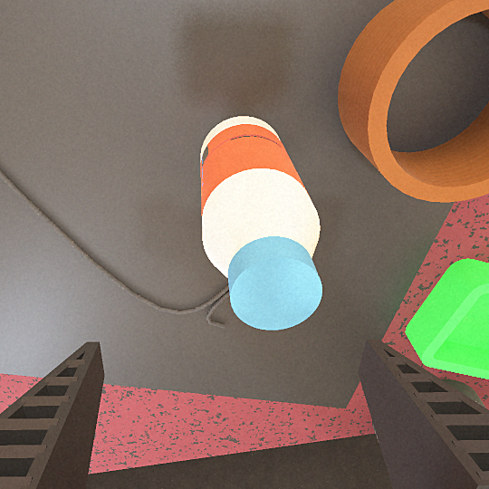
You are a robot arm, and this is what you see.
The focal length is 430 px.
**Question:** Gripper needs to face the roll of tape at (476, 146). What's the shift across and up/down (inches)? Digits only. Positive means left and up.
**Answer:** [-5.4, 0.9]

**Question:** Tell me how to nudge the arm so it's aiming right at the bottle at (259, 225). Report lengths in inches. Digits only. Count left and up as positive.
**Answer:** [-0.5, 0.8]

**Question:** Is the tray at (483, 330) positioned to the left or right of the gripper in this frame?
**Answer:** right

